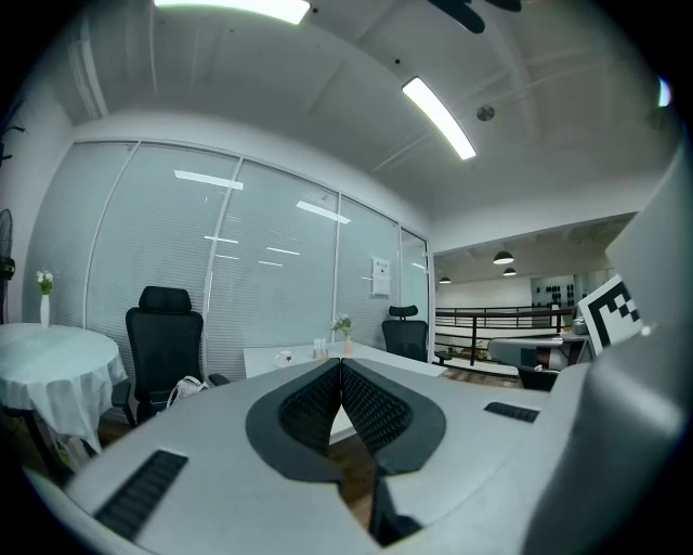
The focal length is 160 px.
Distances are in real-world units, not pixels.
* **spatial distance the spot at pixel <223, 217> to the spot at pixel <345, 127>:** 212.4 cm
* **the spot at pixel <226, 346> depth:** 101.2 cm
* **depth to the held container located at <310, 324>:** can't see any held container
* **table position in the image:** <260, 361>
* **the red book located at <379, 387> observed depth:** not in this picture
